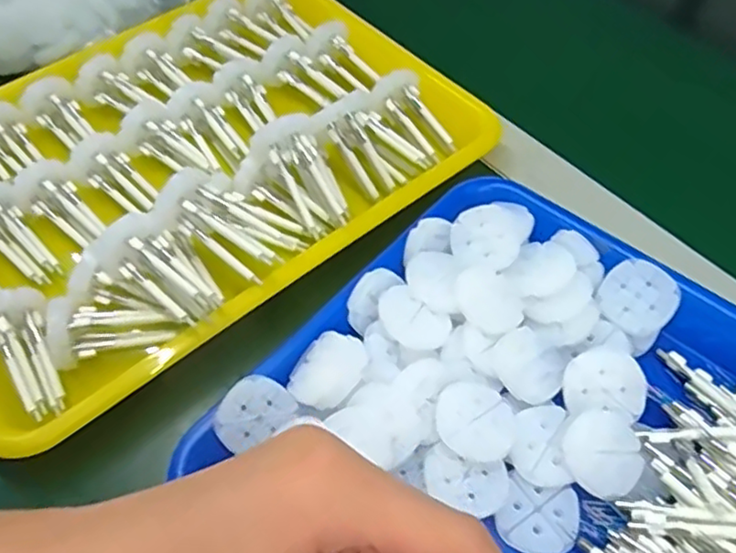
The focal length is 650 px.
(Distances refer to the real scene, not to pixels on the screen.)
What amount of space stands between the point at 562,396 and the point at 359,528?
0.160m

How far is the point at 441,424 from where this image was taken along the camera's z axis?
29.0 cm

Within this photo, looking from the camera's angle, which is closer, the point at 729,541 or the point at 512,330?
the point at 729,541

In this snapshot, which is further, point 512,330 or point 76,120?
point 76,120

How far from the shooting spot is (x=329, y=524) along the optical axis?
0.564 ft

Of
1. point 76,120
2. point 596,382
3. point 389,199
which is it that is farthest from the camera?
point 76,120

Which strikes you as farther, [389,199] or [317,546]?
[389,199]

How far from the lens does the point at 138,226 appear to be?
32.9cm

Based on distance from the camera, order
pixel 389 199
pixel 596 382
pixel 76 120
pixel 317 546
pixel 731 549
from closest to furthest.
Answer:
1. pixel 317 546
2. pixel 731 549
3. pixel 596 382
4. pixel 389 199
5. pixel 76 120

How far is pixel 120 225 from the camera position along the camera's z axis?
324mm

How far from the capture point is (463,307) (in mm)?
318

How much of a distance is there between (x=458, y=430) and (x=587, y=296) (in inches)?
3.79

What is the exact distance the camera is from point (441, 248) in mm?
345

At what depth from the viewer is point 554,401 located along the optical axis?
0.305m

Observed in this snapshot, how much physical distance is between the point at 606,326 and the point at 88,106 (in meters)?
0.363

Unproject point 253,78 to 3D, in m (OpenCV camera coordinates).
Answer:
(-0.076, -0.132, 0.435)

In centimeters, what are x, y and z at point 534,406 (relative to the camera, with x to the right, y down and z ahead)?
(7.6, 5.9, 29.8)

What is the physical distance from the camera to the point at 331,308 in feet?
1.054

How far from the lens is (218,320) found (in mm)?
327

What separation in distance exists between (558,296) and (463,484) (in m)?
0.105

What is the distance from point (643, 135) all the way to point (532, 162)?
0.906ft

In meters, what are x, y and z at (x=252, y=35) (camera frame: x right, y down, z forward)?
(-0.087, -0.182, 0.493)

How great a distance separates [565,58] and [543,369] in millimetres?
456
